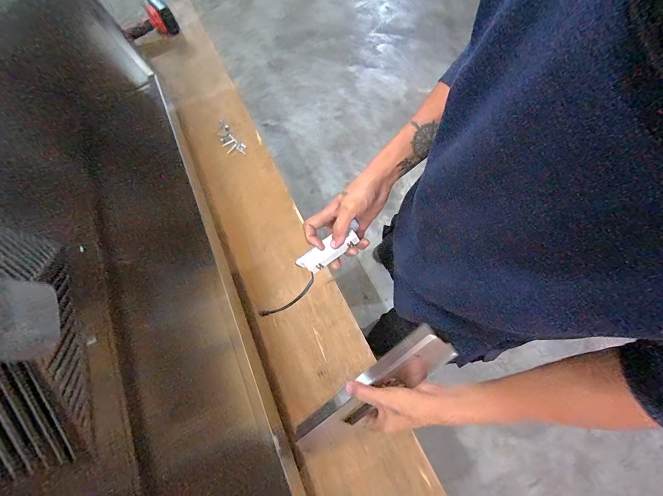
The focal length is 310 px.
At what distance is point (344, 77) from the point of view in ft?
5.762

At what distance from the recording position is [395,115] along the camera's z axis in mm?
1648

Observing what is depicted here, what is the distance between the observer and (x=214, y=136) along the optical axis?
0.775 metres

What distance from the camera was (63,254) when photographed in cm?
55.4

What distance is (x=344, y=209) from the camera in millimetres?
436

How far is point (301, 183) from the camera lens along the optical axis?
1598mm

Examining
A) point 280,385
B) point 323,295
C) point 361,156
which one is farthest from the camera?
point 361,156

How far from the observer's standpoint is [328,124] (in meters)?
1.649

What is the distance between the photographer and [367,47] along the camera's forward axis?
6.131 ft

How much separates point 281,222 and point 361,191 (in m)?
0.306

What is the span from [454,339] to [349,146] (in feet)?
4.391

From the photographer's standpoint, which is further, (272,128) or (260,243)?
(272,128)

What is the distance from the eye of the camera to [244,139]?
77.6cm

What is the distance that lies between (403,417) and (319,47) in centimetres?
201.5

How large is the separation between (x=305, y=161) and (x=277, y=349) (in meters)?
1.196

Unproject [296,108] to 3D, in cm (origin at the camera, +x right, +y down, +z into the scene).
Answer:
(-18.9, -75.7, 167.6)

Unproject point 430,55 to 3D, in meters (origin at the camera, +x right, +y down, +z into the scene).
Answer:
(0.554, -1.076, 1.729)

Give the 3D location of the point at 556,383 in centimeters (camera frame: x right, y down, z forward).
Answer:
(25.2, 15.1, 34.6)

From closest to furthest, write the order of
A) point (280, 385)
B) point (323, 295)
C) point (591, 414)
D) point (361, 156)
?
point (591, 414) < point (280, 385) < point (323, 295) < point (361, 156)

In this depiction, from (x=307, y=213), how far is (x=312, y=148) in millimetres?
362

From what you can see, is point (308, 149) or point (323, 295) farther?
point (308, 149)

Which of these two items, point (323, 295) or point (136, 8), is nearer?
point (323, 295)

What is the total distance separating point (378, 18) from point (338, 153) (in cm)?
105.9
